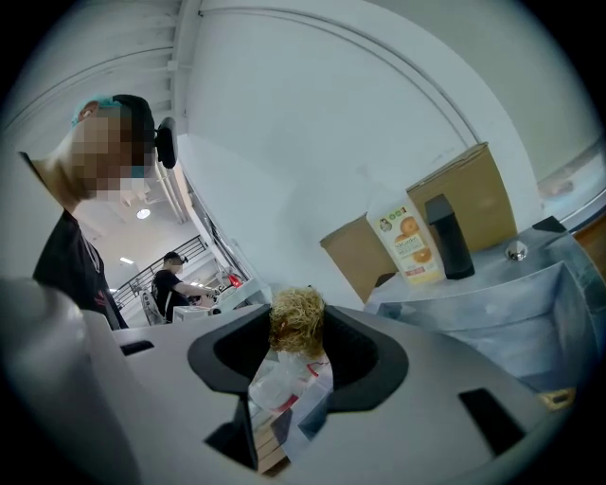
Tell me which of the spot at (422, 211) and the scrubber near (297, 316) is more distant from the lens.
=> The spot at (422, 211).
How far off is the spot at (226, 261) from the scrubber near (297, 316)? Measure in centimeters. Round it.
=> 601cm.
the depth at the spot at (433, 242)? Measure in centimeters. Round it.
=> 22cm.
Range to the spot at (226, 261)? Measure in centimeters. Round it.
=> 524cm.
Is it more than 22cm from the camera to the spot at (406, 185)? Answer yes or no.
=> Yes.
